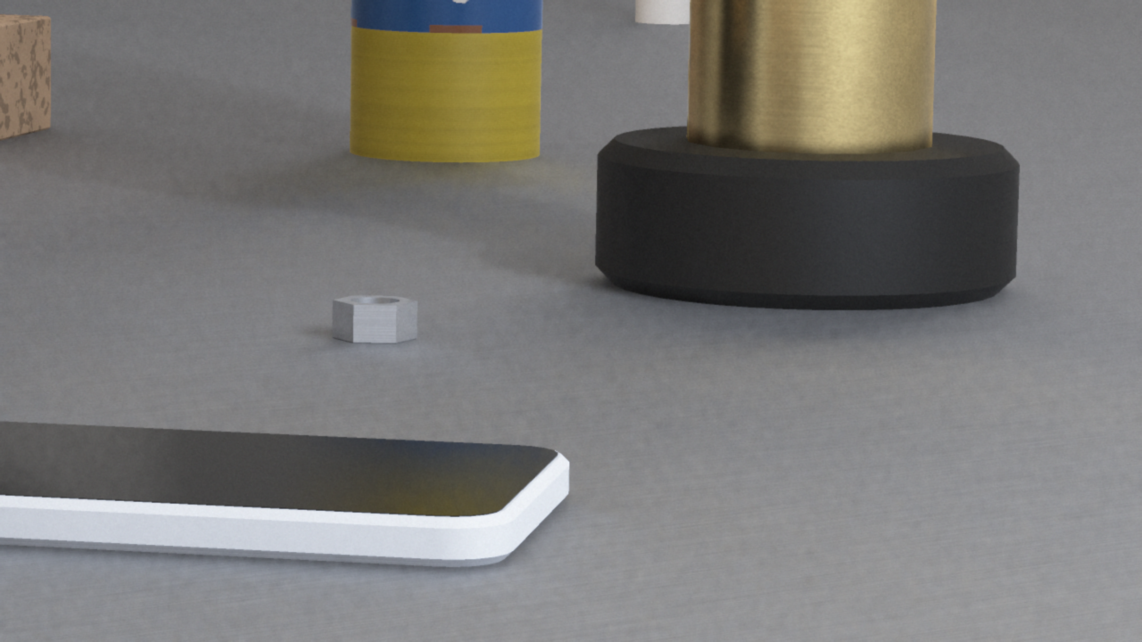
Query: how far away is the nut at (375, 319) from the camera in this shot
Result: 37.2 inches.
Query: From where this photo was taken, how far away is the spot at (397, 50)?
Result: 53.0 inches.
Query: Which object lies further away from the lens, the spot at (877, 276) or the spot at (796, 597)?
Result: The spot at (877, 276).
